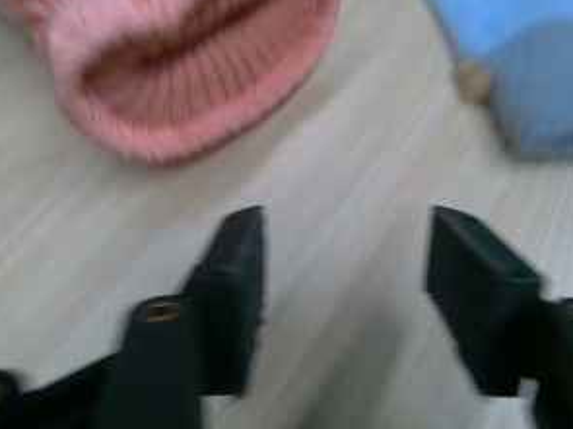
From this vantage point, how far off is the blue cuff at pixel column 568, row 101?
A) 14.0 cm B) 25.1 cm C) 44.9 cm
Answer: A
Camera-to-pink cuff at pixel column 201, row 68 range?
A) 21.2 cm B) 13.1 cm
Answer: B
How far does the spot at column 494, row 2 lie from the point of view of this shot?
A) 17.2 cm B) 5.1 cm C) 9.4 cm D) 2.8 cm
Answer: A
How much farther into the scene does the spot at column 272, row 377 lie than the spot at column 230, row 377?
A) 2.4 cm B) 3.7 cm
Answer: B
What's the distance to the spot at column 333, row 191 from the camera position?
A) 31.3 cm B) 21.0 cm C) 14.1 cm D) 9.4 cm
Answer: C
